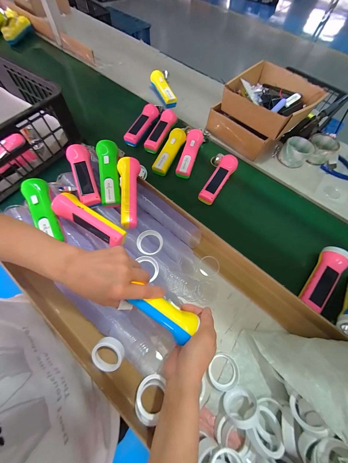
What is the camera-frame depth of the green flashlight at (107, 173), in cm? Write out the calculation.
Edge pixels: (105, 139), (113, 206)
Actual size across the line of sight: about 15.4 cm
Apparent size = sqrt((113 - 105)^2 + (206 - 139)^2) = 67 px
Focal length: about 180 px
Distance = focal length * actual size / apparent size = 180 * 15.4 / 67 = 41.4 cm
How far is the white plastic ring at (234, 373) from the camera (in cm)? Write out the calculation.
Edge pixels: (223, 352), (223, 392)
Actual size across the line of sight: about 7.1 cm
Apparent size = 392 - 352 = 40 px
Distance = focal length * actual size / apparent size = 180 * 7.1 / 40 = 31.9 cm
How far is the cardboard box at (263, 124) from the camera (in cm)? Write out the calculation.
Edge pixels: (292, 72), (223, 143)
Actual size across the line of sight: about 31.2 cm
Apparent size = sqrt((292 - 223)^2 + (143 - 72)^2) = 99 px
Distance = focal length * actual size / apparent size = 180 * 31.2 / 99 = 56.7 cm
